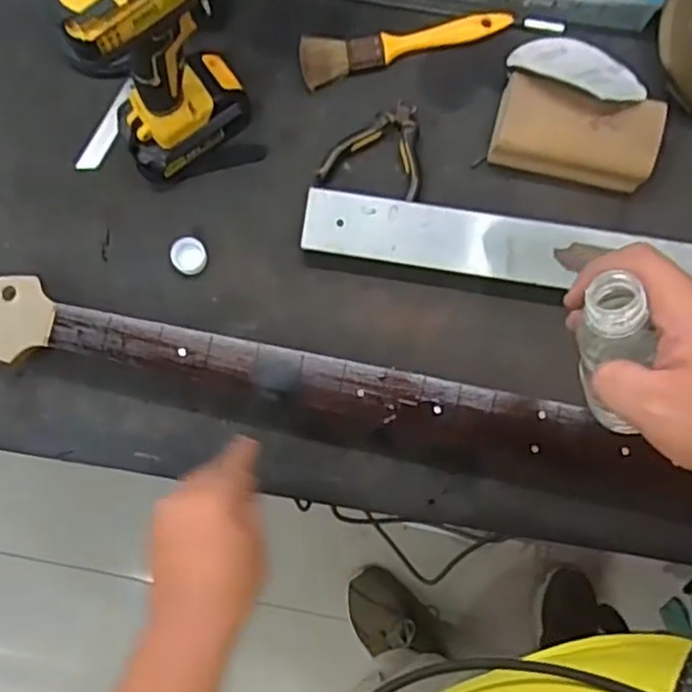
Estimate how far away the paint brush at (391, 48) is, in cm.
63.6
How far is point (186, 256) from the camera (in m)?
0.628
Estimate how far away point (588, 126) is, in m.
0.578
